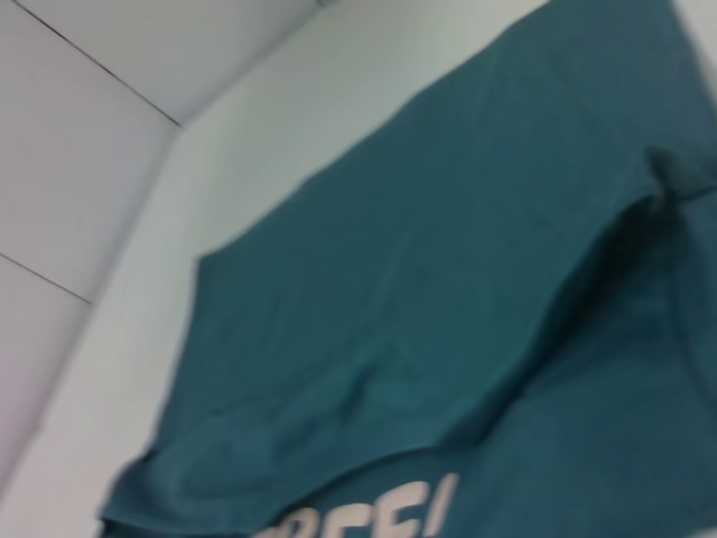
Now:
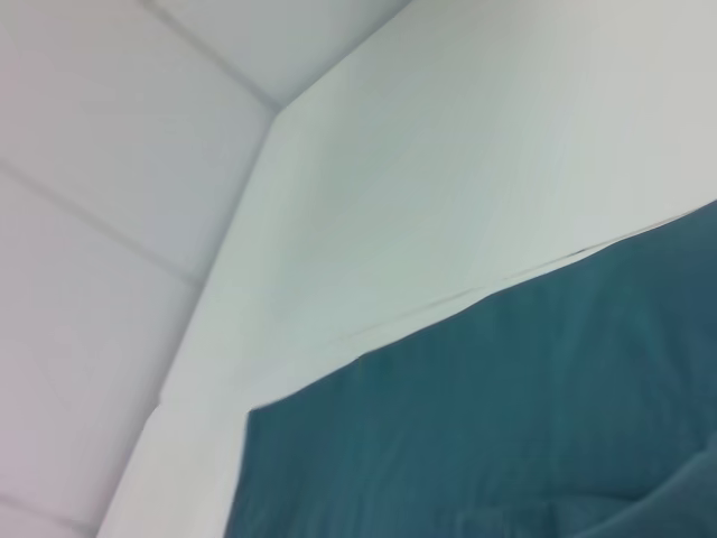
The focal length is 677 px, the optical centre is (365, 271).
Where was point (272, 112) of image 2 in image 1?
[175, 127]
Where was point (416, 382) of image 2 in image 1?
[305, 390]
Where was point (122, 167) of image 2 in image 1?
[4, 180]
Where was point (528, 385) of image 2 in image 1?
[418, 383]
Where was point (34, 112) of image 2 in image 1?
out of view
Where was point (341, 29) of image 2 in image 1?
[244, 40]
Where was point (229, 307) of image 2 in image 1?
[120, 328]
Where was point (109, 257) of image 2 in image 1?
out of view
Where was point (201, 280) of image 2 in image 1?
[93, 302]
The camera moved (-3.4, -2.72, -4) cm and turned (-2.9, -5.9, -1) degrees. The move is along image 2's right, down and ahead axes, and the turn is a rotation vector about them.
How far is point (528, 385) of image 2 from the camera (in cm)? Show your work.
Same point in image 1: (418, 383)
Lens distortion: small
Corrected for the turn = (418, 383) rotated by (2.9, 5.9, 1) degrees = (487, 351)
Shift in x = 487 − 528 = -41 px
Pixels from centre = 487 − 365 = 122 px
Depth = (focal length × move right − pixels from centre × move ahead) ÷ shift = (677 × (-3.4) − 122 × (-4)) ÷ (-41) = (-2301.8 − (-488)) ÷ (-41) = -1813.8 ÷ (-41) = 44.2 cm
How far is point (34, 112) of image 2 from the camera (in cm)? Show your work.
Same point in image 1: out of view, so can't triangulate
Depth ≈ 99.5 cm
